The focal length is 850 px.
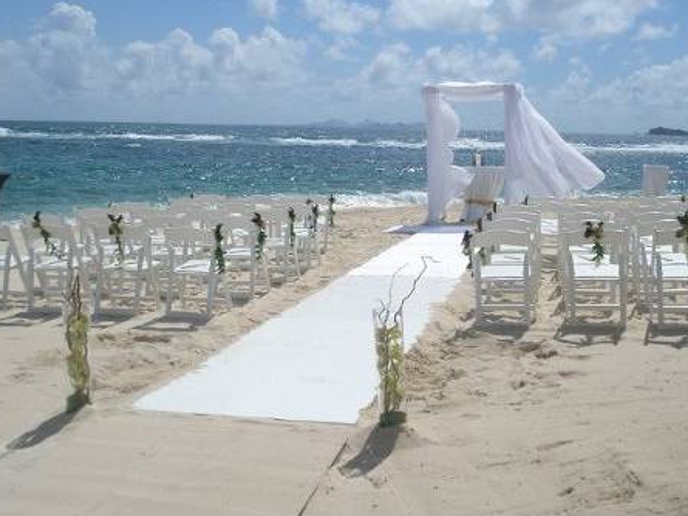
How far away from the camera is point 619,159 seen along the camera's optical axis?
70.5 m

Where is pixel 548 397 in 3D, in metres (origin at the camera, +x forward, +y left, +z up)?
(5.44, -1.30, -0.89)

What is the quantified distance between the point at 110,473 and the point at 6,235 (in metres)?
5.19

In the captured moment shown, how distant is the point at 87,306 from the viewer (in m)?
8.74

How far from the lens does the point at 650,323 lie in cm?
754

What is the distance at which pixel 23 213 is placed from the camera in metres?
23.1

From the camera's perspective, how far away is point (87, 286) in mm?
8598

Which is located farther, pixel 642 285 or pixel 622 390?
pixel 642 285

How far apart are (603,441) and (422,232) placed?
10.9m

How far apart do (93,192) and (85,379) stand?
27.0 metres

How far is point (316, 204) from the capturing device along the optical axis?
40.4 feet

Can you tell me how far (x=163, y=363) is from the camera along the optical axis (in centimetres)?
661

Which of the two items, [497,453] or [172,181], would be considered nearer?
[497,453]

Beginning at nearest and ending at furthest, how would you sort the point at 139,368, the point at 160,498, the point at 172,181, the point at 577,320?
the point at 160,498, the point at 139,368, the point at 577,320, the point at 172,181

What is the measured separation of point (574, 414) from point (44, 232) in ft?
20.1

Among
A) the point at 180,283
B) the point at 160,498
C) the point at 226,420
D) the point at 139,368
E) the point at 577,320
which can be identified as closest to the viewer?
the point at 160,498

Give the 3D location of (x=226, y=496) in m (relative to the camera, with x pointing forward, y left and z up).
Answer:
(4.05, 0.56, -1.13)

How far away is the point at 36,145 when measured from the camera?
2482 inches

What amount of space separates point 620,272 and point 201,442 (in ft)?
14.6

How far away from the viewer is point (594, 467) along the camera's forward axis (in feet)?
13.8

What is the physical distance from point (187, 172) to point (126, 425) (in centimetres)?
4002

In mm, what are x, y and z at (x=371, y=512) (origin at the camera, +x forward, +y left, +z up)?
(3916, -128, -1165)

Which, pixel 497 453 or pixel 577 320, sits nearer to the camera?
pixel 497 453
